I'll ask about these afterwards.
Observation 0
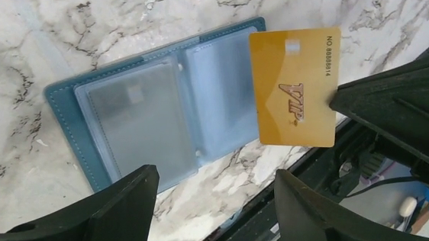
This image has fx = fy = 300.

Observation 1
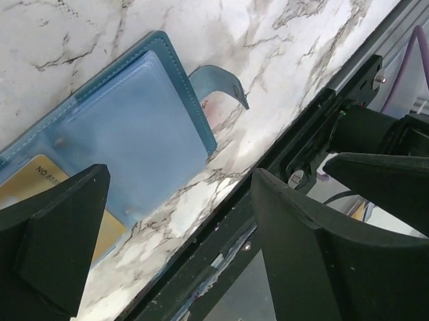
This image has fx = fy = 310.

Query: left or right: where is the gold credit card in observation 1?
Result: left
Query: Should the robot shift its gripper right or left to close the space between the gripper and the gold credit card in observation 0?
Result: right
